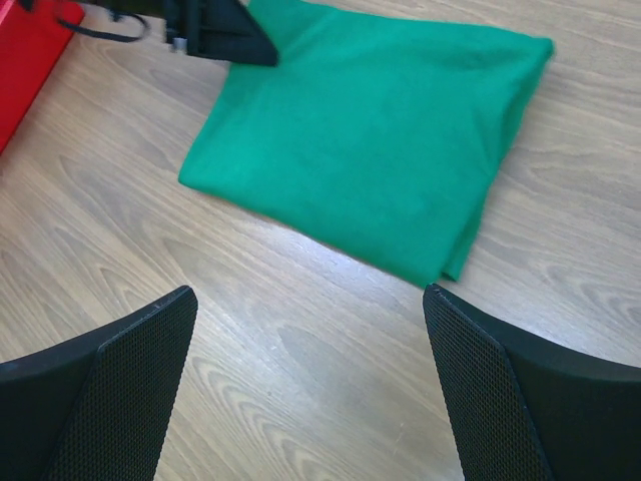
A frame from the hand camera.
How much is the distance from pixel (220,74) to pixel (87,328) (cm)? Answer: Approximately 29.9 cm.
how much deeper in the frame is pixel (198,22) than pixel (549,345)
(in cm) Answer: Approximately 23.7 cm.
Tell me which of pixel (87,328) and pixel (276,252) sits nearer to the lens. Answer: Pixel (276,252).
